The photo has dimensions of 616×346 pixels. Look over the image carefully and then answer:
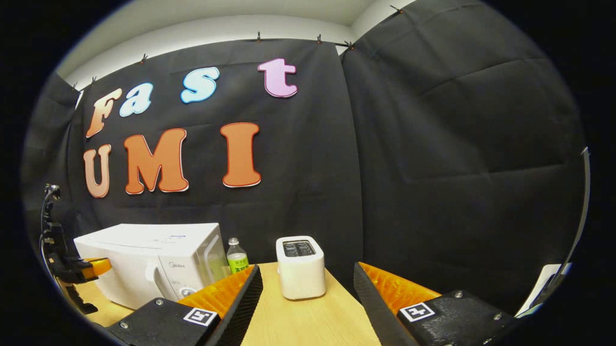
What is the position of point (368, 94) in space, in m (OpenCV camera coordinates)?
(0.340, -0.498, 0.964)

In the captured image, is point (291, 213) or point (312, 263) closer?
point (312, 263)

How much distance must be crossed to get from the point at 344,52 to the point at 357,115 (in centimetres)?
61.4

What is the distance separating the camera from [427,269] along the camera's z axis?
0.563 m

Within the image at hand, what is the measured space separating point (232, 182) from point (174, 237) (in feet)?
1.446

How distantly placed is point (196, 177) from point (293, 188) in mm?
447

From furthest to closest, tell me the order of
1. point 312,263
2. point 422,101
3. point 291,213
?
1. point 291,213
2. point 422,101
3. point 312,263

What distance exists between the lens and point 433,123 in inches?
24.12

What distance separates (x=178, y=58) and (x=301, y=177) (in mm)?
1084

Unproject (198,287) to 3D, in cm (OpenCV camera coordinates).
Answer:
(-21.6, 25.5, 27.1)

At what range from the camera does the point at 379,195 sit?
0.881 metres

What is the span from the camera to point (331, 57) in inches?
40.26

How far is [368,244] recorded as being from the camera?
2.965 ft

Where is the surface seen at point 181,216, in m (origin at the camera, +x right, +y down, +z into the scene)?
(-0.569, 0.215, 0.717)

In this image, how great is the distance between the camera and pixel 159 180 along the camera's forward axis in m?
0.699

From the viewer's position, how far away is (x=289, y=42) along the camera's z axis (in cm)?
94.9

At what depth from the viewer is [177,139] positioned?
736mm

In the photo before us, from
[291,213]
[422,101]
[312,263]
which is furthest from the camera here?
[291,213]

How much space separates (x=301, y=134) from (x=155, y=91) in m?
0.861

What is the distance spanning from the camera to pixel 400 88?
74.9cm

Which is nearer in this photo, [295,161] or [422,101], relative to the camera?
[422,101]

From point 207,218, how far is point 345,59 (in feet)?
4.492

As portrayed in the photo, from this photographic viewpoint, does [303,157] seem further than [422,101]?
Yes
